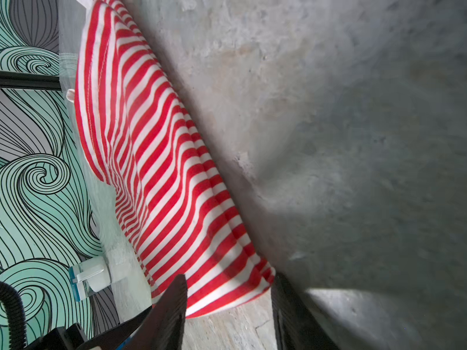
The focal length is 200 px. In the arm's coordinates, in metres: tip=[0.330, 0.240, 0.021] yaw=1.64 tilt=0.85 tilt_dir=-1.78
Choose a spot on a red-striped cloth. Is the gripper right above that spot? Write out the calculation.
Red-striped cloth: pixel (144, 147)
Spot straight below the gripper: (231, 280)
Offset right in the picture: about -0.079 m
Offset up in the picture: about 0.054 m
Picture right, in the arm's axes = (cos(yaw), sin(yaw)) = (cos(1.64), sin(1.64)) = (-0.069, 0.998)
Picture up, in the arm's axes = (-sin(yaw), cos(yaw)) = (-0.998, -0.069)
Move = offset right * picture right + offset up * picture up = -0.079 * (-0.069, 0.998) + 0.054 * (-0.998, -0.069) = (-0.048, -0.083) m
Goal = tip + move = (0.330, 0.240) + (-0.048, -0.083) = (0.282, 0.157) m
Distance to move = sqrt((-0.048)^2 + (-0.083)^2) = 0.096 m
Lined up (within 0.02 m)? 0.096 >= 0.02, so no
